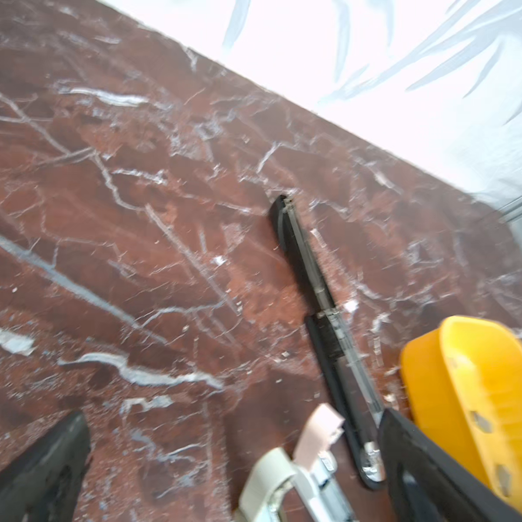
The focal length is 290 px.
In which lateral direction, left or right, does the yellow tray @ (484, 405) sit relative to the gripper? Tell me briefly.
Answer:
Relative to the gripper, the yellow tray @ (484, 405) is on the right.
would 0.09 m of forward travel leave the gripper short of the yellow tray @ (484, 405)
Answer yes or no.
Answer:
yes
